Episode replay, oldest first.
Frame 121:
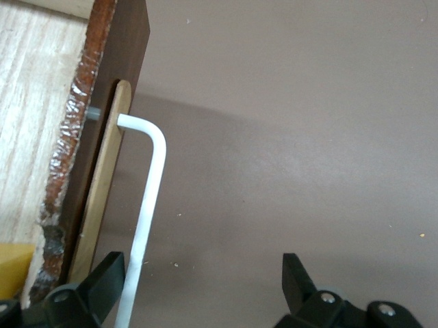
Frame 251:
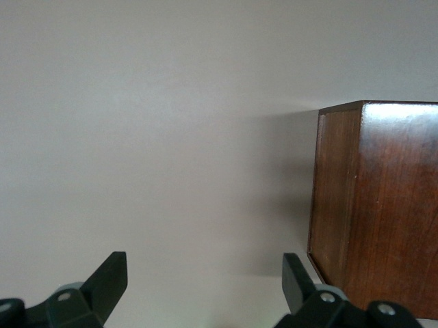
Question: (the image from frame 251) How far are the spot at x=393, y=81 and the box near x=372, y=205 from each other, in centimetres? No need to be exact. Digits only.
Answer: 33

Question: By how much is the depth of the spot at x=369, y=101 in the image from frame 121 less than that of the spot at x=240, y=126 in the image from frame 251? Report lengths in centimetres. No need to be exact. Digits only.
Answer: 26

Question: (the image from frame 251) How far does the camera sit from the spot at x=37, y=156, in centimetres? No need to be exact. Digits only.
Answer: 64

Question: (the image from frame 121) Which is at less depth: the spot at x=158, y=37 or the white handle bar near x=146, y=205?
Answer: white handle bar near x=146, y=205

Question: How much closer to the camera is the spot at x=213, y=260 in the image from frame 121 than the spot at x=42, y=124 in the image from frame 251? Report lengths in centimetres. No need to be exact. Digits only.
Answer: 33

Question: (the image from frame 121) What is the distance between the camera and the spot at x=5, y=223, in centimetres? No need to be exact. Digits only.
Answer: 19

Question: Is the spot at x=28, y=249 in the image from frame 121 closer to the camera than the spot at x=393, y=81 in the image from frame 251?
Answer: Yes

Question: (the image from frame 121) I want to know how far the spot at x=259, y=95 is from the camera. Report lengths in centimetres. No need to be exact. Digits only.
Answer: 33

